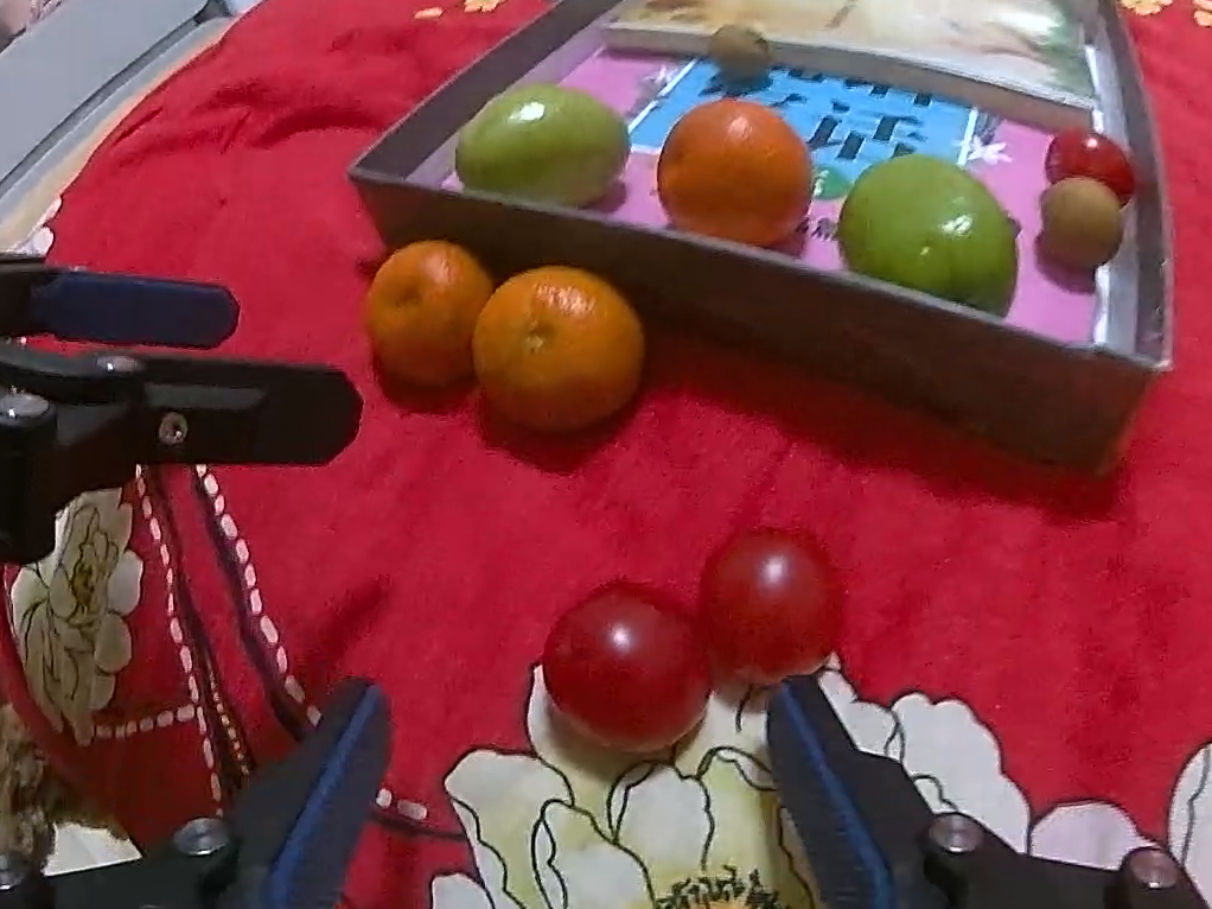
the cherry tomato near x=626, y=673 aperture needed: 3 centimeters
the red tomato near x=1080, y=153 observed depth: 16 centimeters
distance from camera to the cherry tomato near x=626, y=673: 12 centimeters
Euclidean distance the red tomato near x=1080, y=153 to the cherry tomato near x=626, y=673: 19 centimeters
